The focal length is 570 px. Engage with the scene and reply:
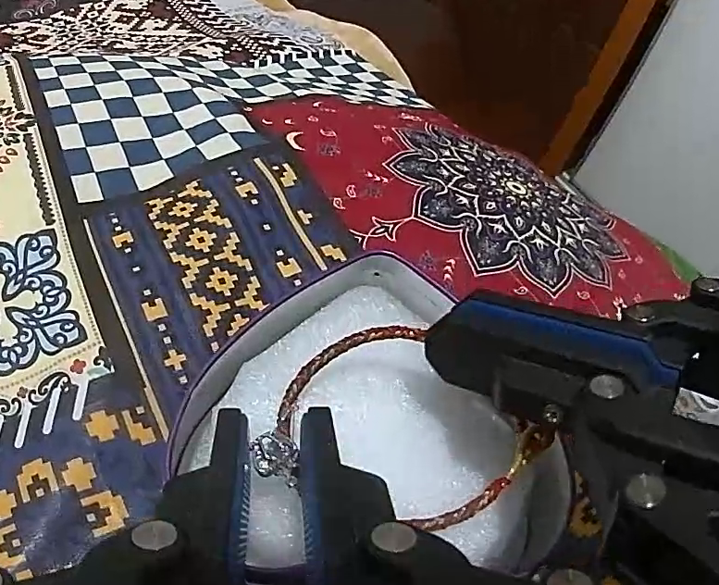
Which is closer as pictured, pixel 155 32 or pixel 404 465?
pixel 404 465

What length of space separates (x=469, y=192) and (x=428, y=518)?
5.82 inches

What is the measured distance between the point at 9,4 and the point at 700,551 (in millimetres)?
593

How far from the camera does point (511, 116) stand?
1.63m

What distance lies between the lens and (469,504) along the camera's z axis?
0.14 m

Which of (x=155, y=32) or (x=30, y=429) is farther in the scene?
(x=155, y=32)

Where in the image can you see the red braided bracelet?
(332, 353)

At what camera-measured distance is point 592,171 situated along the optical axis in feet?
3.86

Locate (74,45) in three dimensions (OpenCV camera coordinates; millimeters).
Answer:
(-224, -201, 385)

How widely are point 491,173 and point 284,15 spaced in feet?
1.05

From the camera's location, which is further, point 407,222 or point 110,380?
point 407,222

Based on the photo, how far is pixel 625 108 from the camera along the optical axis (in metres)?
1.05

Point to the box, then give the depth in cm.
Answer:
(353, 269), 17.3 cm

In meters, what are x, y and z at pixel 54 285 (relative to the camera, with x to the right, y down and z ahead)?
(-0.101, -0.002, 0.170)

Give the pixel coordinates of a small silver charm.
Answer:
(275, 455)

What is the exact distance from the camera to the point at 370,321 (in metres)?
0.17

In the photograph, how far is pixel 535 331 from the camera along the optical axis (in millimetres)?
123

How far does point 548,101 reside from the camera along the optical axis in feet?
5.61

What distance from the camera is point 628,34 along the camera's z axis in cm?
93.2

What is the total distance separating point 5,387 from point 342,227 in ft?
0.43
